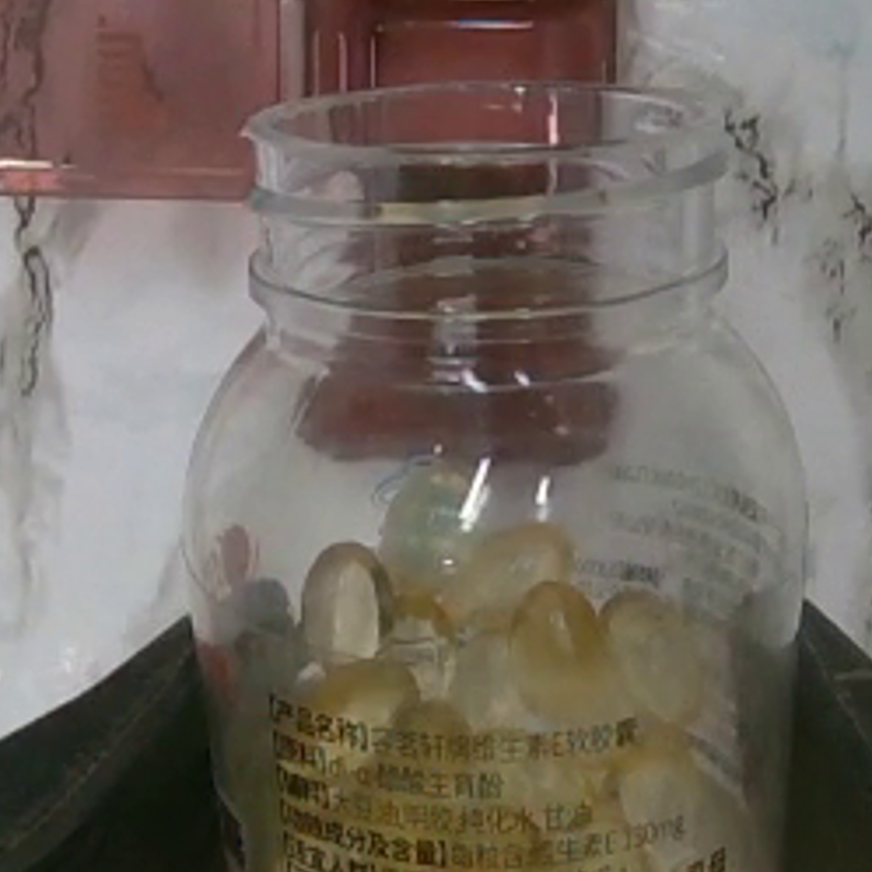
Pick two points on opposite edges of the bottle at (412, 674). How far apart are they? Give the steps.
True span ≈ 4.5 cm
Opposite edges: (208, 674), (789, 674)
Span in the image = 789 - 208 = 581 px
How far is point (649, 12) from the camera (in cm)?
18.1
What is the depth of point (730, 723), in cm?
10.2
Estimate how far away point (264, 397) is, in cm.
9.8
